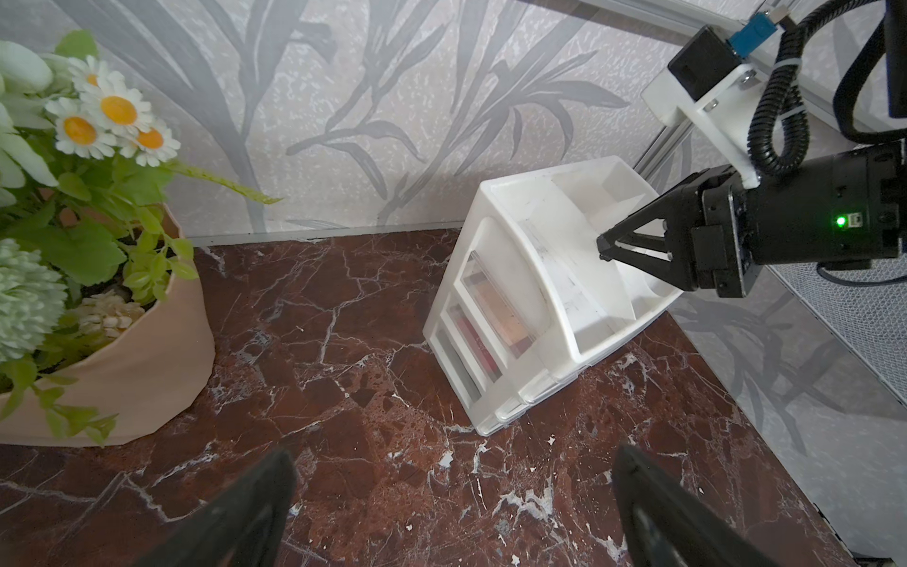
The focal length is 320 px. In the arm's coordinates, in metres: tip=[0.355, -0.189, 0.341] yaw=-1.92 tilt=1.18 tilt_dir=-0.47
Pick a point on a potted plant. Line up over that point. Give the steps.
Potted plant: at (122, 353)
Spot straight below the gripper: (365, 533)
Offset right in the picture ≈ -0.198 m
Offset up in the picture ≈ 0.085 m
Picture right, in the arm's axes = (cos(yaw), sin(yaw)) = (cos(-1.92), sin(-1.92)) = (-0.342, -0.940)
Picture up, in the arm's axes = (-sin(yaw), cos(yaw)) = (0.940, -0.342)
Move = offset right × picture right + offset up × picture up = -0.198 × (-0.342, -0.940) + 0.085 × (0.940, -0.342) = (0.148, 0.157) m
Target = tip + move = (0.355, -0.189) + (0.148, 0.157) = (0.503, -0.032) m
Length of the move = √(0.148² + 0.157²) = 0.216 m
Lined up to begin with (within 0.02 m)? 0.216 ≥ 0.02, so no
